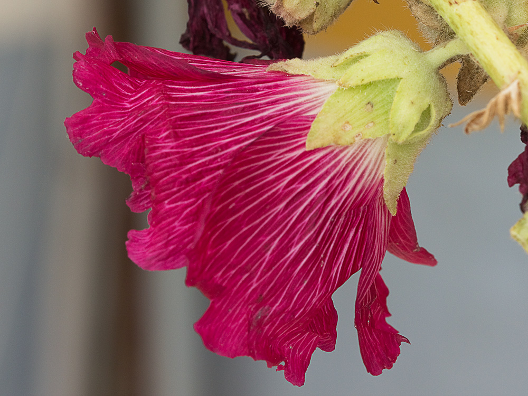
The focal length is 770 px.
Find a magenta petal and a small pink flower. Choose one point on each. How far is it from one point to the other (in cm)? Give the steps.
Magenta petal: pixel (177, 132), depth ≈ 14.3 cm
Small pink flower: pixel (247, 198), depth ≈ 14.2 cm
Difference in the image plane ≈ 1.8 cm
Depth difference = 14.3 - 14.2 = 0.1 cm
Distance = √(difference in the image plane² + depth difference²) = √(1.8² + 0.1²) = 1.8 cm
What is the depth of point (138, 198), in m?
0.15
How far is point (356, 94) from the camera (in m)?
0.14
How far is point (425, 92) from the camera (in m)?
0.14
